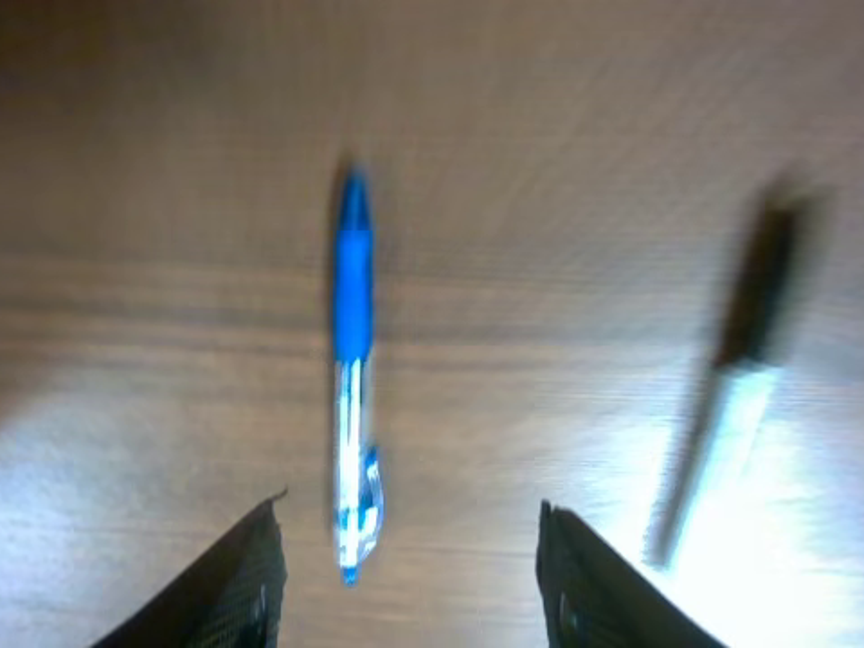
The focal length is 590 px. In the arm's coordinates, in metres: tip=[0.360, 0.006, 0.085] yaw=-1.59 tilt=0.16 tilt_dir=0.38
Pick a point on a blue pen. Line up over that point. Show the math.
Blue pen: pixel (353, 308)
Spot straight below the gripper: (434, 349)
Error right in the picture ~ -0.024 m
Error up in the picture ~ 0.016 m
Picture right, in the arm's axes = (cos(yaw), sin(yaw)) = (cos(-1.59), sin(-1.59)) = (-0.019, -1.000)
Picture up, in the arm's axes = (-sin(yaw), cos(yaw)) = (1.000, -0.019)
Move = error right * picture right + error up * picture up = -0.024 * (-0.019, -1.000) + 0.016 * (1.000, -0.019) = (0.016, 0.024) m
Target = tip + move = (0.360, 0.006) + (0.016, 0.024) = (0.376, 0.030) m
Distance to move = sqrt(0.016**2 + 0.024**2) = 0.029 m
Lined up already (within 0.02 m)? 0.029 >= 0.02, so no
